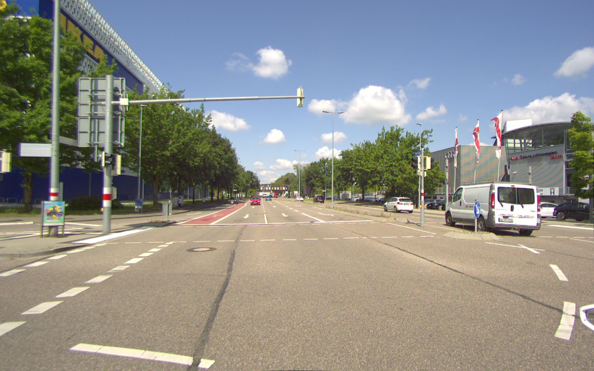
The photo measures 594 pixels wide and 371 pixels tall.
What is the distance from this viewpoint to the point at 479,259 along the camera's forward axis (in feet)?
24.3

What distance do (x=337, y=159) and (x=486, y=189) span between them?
163 ft

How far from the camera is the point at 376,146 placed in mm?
48656

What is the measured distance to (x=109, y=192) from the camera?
12.6 metres

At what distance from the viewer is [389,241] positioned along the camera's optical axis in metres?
10.0

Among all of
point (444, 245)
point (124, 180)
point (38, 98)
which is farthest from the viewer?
point (124, 180)

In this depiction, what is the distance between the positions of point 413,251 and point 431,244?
160 centimetres

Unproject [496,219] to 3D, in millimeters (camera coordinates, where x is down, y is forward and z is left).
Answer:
(1108, 11204, -7261)

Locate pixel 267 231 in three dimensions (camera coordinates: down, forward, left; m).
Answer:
(1.86, 13.52, 1.43)

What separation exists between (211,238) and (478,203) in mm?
10693

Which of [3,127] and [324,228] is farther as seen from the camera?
[3,127]

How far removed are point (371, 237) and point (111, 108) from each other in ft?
38.4

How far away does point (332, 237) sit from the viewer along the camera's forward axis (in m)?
11.2

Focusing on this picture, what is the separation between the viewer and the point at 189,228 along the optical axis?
15.5m

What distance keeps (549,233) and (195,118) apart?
1330 inches

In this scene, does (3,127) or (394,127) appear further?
(394,127)

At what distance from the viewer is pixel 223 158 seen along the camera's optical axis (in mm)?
64260

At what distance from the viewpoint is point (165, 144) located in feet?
107

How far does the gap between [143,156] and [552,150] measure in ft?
173

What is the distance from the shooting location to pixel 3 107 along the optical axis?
21.1m

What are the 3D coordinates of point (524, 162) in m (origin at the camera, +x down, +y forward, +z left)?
(-3.64, 45.04, -33.37)

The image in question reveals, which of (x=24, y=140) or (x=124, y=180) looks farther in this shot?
(x=124, y=180)

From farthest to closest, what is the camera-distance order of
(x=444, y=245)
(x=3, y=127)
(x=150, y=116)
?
(x=150, y=116) → (x=3, y=127) → (x=444, y=245)
